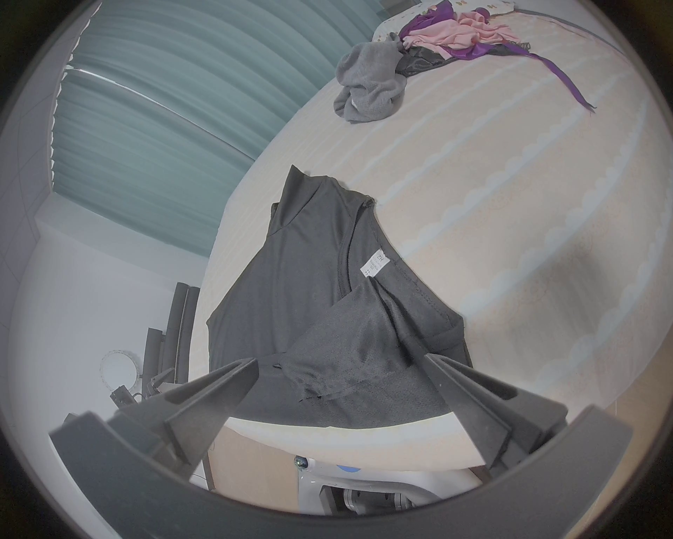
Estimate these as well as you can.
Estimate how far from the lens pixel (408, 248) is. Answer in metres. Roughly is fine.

The camera is 0.17 metres from pixel (408, 248).

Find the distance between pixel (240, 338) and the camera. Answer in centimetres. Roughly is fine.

34 centimetres or so.

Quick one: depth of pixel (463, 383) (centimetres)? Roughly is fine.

Close to 6 centimetres.

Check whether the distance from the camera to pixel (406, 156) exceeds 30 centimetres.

No.

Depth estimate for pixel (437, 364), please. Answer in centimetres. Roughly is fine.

Depth: 7 centimetres.

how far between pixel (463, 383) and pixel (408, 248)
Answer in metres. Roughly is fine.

Around 0.14 metres.

